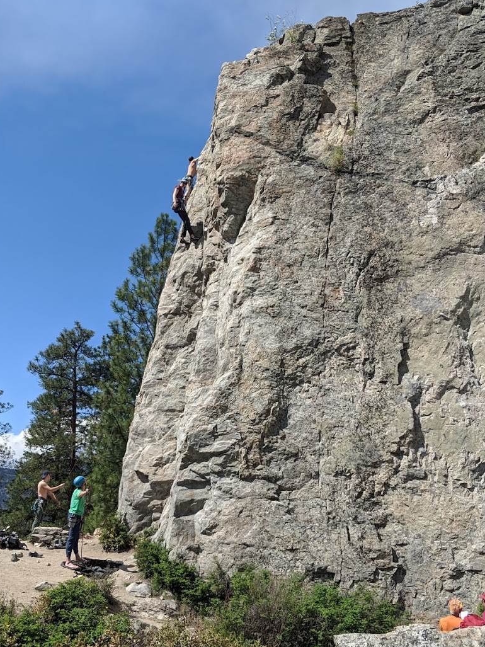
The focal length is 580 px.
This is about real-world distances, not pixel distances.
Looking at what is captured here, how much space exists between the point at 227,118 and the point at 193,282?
4280mm

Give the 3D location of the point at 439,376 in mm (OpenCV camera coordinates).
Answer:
(3798, 1030, 11300)

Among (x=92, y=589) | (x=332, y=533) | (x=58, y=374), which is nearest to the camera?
(x=92, y=589)

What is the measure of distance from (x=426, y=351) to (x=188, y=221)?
8.10 meters

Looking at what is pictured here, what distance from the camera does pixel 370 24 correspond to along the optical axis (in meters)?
15.9

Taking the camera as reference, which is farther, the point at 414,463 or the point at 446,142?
the point at 446,142

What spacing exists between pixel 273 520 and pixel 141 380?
11.0 meters

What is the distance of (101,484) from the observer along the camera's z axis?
1866 cm

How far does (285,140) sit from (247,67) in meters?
3.11

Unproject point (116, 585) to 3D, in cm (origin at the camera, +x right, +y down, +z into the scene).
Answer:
(-238, 493, 1059)

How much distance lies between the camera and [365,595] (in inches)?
371

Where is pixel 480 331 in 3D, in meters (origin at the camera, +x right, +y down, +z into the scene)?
(4.70, 0.16, 11.68)

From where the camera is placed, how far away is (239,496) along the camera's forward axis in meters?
10.9

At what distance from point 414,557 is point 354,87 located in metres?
11.3

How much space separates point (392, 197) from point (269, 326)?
4021mm

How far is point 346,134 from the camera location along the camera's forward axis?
47.0 feet

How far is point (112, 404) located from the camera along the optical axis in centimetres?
2006

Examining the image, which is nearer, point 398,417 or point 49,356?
point 398,417

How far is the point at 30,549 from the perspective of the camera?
13075mm

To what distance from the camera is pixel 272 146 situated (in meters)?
14.2

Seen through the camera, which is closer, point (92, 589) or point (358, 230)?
point (92, 589)

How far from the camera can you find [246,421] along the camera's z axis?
1139 centimetres

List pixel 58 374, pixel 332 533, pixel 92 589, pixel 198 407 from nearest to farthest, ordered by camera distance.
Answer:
pixel 92 589
pixel 332 533
pixel 198 407
pixel 58 374
